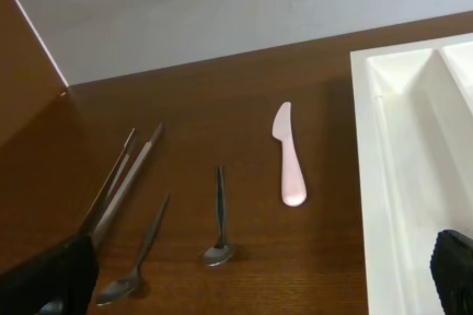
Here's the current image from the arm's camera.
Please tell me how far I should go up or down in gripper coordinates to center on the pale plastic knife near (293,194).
It's 4.8 inches down.
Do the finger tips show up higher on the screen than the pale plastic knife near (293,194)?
No.
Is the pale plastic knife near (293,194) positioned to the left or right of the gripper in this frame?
Hmm, right.
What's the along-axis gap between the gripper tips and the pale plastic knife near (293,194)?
Still 7.3 inches.
